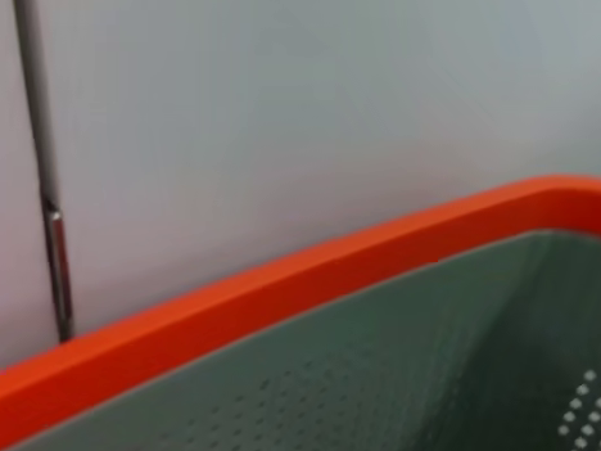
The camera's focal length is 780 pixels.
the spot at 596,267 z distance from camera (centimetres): 34
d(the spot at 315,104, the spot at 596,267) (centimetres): 15
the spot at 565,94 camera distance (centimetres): 35
